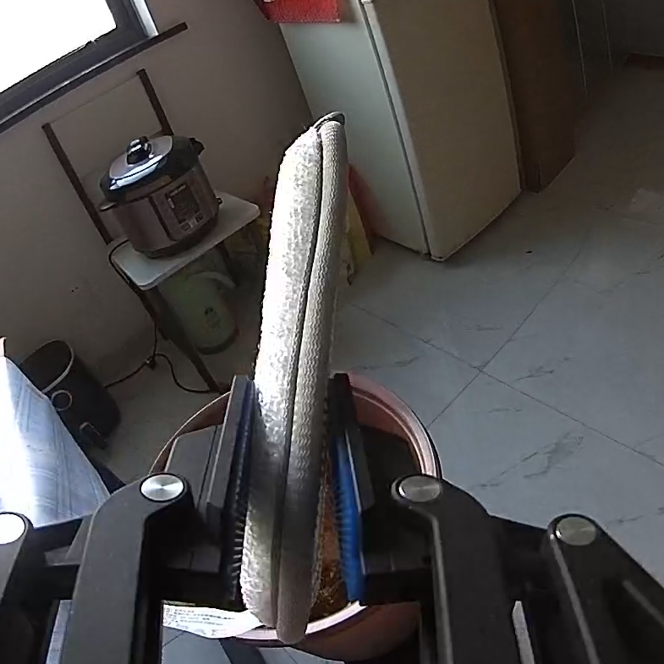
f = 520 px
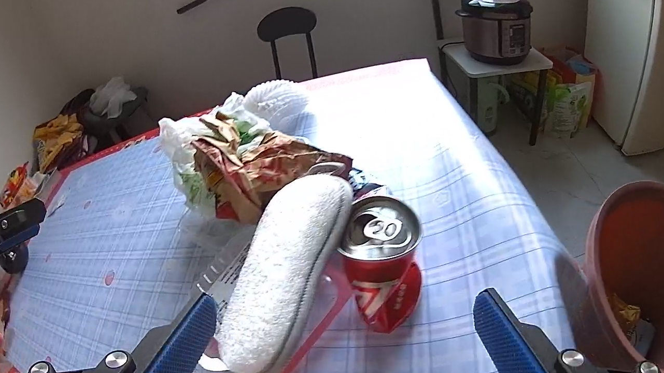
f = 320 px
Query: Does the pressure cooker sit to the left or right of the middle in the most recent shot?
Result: right
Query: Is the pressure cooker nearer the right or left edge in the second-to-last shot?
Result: left
